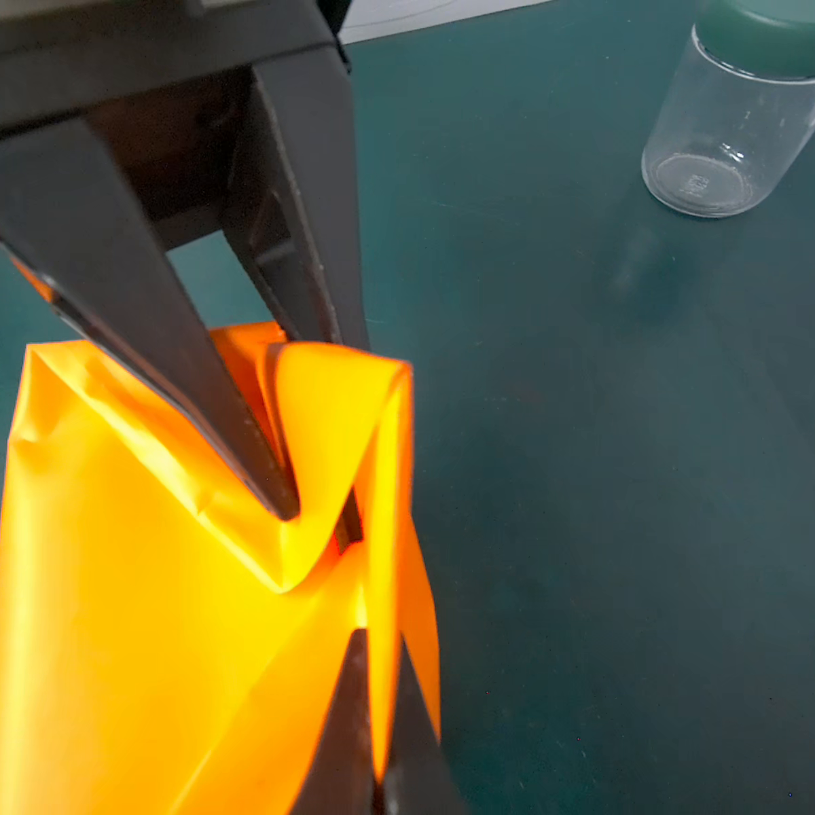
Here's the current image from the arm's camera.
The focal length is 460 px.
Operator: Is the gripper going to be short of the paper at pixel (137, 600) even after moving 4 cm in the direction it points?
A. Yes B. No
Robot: B. No
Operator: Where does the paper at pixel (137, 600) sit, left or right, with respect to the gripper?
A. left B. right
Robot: A. left
